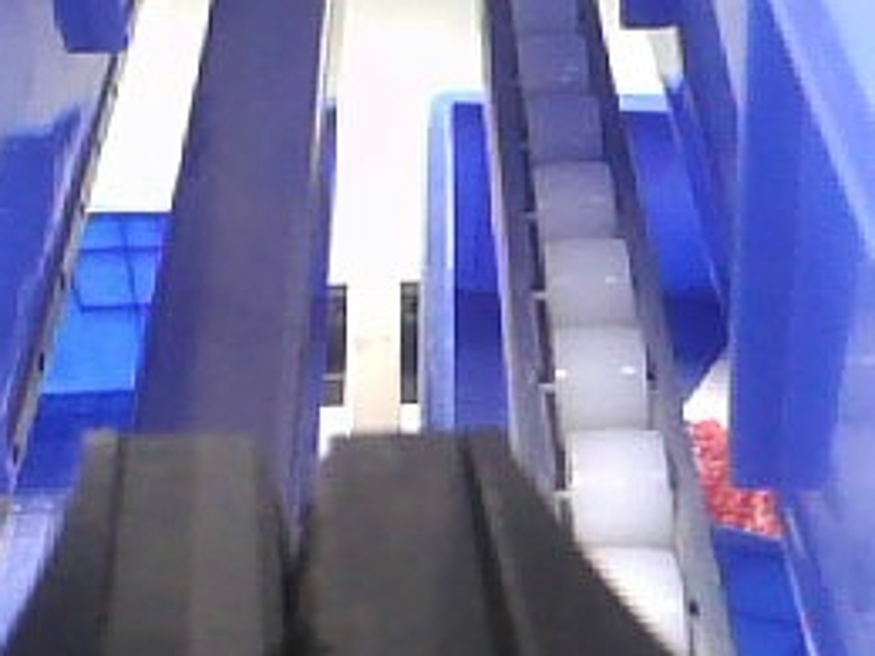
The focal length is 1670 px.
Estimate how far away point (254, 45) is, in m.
0.514
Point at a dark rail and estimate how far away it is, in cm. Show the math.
Location: (250, 119)
Endpoints: (186, 140), (327, 148)
Span in the image = sqrt((327 - 186)^2 + (148 - 140)^2) = 141 px
True span: about 4.1 cm
Distance = focal length * true span / span in the image = 1670 * 4.1 / 141 = 48.6 cm
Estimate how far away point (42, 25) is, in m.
0.435
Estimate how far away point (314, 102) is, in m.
0.481
